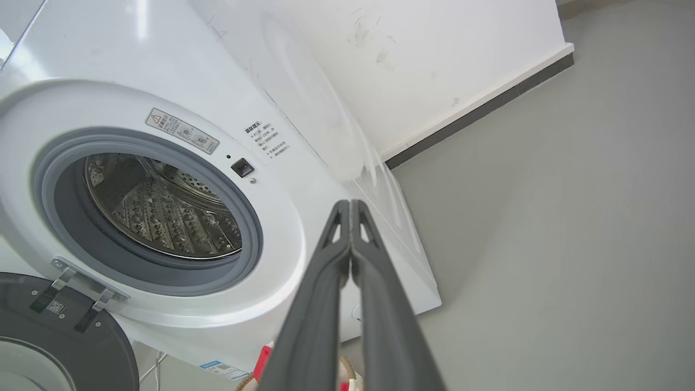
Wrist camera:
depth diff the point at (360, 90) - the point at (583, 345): 49 cm
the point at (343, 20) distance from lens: 77 cm
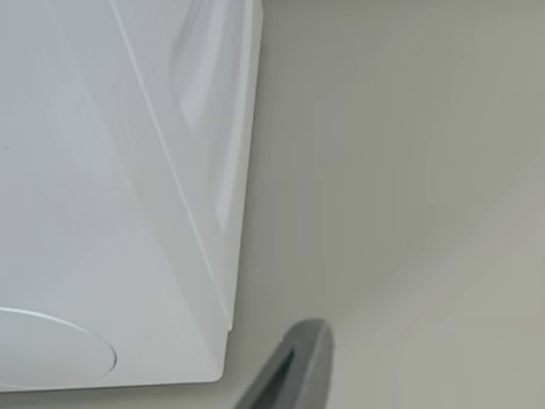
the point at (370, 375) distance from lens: 50 cm
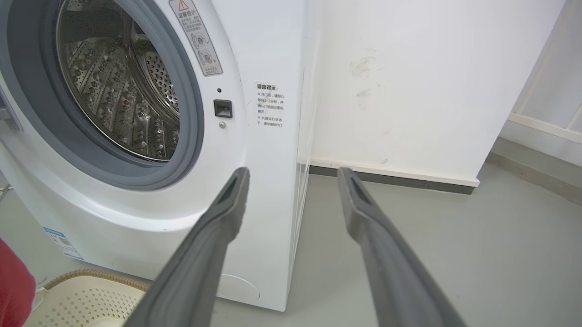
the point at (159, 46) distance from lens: 25 cm
